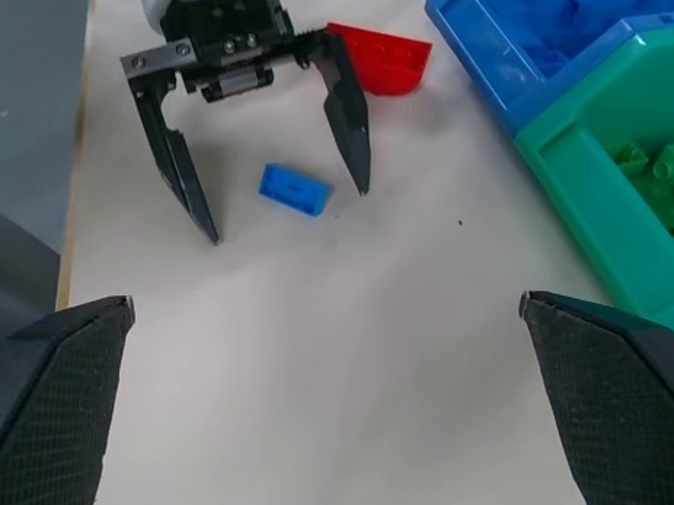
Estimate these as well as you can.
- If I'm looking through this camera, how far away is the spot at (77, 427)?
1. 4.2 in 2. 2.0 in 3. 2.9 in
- 3.
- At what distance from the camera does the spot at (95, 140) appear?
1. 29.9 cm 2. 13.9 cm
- 1.
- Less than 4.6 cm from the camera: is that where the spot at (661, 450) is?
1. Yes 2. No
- 2.
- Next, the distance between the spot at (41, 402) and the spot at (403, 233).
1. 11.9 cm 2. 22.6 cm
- 2.
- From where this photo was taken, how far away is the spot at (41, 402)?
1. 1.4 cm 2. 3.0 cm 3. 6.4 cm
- 3.
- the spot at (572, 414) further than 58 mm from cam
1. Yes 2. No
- 1.
